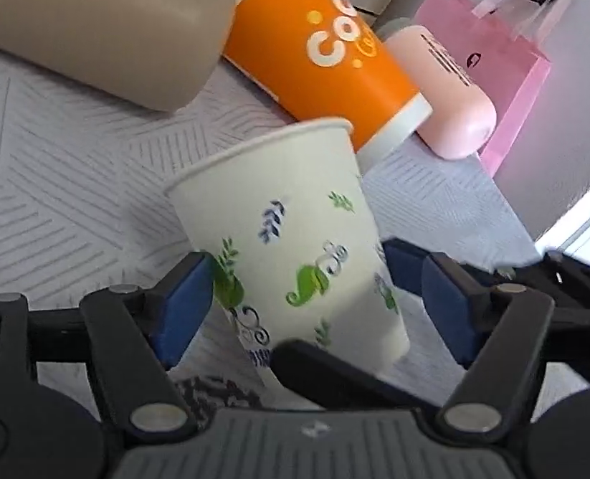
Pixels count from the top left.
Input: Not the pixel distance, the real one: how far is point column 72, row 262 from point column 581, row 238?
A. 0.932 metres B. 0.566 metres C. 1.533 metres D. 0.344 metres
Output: A. 0.932 metres
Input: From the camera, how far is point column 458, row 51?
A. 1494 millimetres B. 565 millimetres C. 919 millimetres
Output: C. 919 millimetres
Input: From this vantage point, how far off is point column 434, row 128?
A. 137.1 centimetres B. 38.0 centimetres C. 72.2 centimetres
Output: B. 38.0 centimetres
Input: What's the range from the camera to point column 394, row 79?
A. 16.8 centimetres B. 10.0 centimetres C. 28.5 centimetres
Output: C. 28.5 centimetres
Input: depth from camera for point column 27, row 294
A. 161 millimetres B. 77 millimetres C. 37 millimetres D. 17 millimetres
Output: A. 161 millimetres
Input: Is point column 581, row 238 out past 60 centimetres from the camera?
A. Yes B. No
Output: A. Yes
